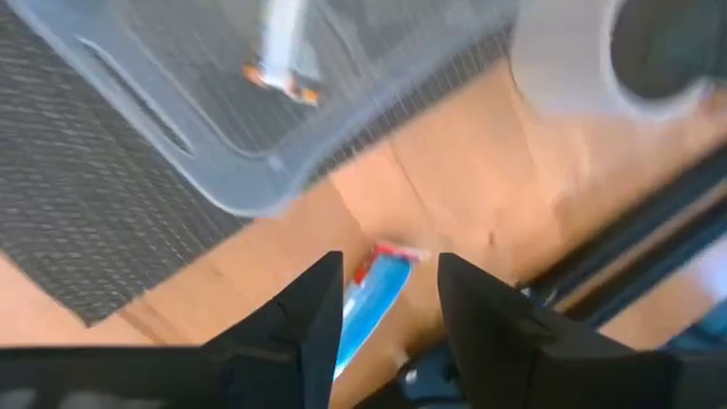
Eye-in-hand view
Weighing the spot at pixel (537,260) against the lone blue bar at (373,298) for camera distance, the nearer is the lone blue bar at (373,298).
